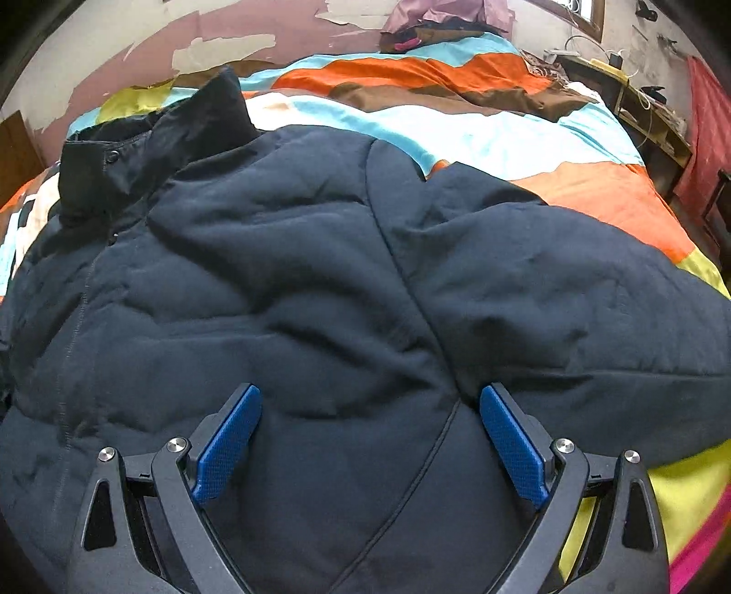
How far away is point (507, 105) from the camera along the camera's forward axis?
41.4 cm

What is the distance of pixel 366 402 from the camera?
104 millimetres

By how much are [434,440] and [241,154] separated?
0.731 ft

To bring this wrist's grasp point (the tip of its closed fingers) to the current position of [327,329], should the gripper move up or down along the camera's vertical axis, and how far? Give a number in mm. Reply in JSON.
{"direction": "up", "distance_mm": 26}

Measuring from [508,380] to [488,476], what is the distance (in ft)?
0.141

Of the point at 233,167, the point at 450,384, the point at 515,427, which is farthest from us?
the point at 233,167

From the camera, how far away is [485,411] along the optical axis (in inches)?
3.93

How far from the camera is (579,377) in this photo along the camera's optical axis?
3.75 inches

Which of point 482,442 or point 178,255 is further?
point 178,255

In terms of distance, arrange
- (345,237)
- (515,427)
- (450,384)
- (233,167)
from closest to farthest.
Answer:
(515,427) → (450,384) → (345,237) → (233,167)

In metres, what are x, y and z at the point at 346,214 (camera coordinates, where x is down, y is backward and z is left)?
(-0.048, -0.141, 0.011)

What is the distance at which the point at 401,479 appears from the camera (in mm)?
89

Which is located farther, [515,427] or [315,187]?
[315,187]

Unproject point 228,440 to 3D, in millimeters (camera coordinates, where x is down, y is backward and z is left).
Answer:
(44, -76, 45)

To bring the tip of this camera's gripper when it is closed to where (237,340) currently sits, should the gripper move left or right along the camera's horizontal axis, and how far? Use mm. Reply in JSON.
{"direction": "left", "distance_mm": 56}

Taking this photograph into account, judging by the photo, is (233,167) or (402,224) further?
(233,167)

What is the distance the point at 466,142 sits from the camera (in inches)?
10.60

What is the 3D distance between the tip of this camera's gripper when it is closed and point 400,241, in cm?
6.9

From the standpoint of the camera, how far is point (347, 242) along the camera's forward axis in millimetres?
130

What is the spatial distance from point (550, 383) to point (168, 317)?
0.184 metres

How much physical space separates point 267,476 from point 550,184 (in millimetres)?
335

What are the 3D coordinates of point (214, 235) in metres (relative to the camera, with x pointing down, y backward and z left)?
(-0.039, -0.132, 0.082)

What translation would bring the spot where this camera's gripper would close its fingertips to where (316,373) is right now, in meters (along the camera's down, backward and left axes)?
(-0.008, 0.023, 0.020)

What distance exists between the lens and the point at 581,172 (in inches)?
9.45

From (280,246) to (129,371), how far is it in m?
0.100

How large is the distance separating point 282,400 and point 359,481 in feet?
0.144

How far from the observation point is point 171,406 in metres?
0.093
